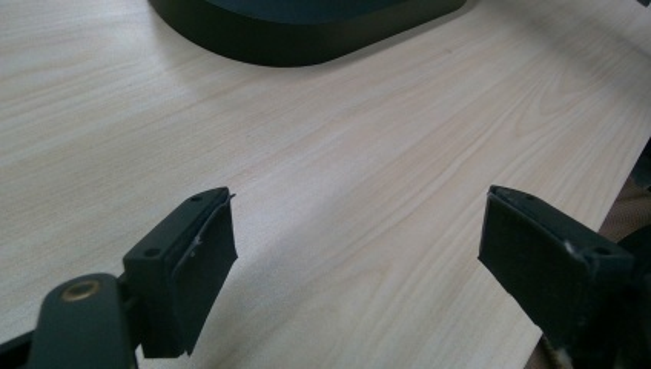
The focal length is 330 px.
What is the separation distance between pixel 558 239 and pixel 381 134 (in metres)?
0.13

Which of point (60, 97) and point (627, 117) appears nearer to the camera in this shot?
point (60, 97)

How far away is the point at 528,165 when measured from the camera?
8.23 inches

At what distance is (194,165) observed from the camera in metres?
0.15

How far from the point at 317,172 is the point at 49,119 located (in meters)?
0.12

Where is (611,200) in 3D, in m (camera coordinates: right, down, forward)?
(0.184, 0.010, 0.212)

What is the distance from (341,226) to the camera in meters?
0.15

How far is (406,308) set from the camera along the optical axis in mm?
143

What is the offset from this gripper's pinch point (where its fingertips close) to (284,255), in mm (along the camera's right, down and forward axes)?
(-27, 23, 28)

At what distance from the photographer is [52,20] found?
17.0 centimetres

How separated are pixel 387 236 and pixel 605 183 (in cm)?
16.9

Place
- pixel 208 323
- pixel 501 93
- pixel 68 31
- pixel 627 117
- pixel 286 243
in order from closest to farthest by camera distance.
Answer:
pixel 208 323, pixel 286 243, pixel 68 31, pixel 501 93, pixel 627 117

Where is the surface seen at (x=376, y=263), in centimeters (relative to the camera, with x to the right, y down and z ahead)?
(2.3, 3.5, 15.0)

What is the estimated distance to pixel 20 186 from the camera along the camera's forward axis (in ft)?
0.42

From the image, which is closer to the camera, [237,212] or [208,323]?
[208,323]

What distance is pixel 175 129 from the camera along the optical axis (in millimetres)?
158

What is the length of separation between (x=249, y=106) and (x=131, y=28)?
8.0 centimetres

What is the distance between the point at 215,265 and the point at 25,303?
80mm

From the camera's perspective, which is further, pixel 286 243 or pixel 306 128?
pixel 306 128

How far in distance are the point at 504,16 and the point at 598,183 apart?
0.18m

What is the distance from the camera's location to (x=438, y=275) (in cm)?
15.5

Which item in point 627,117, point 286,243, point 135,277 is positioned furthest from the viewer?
point 627,117

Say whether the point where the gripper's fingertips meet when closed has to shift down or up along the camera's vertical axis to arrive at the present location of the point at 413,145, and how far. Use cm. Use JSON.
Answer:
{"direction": "up", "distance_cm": 3.0}

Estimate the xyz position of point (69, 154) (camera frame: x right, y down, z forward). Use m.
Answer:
(-0.108, -0.013, 0.140)

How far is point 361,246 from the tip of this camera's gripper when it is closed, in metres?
0.04

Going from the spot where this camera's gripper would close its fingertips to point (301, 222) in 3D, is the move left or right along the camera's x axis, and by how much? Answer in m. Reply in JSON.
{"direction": "left", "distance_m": 0.020}

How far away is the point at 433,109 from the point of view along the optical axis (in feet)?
0.70
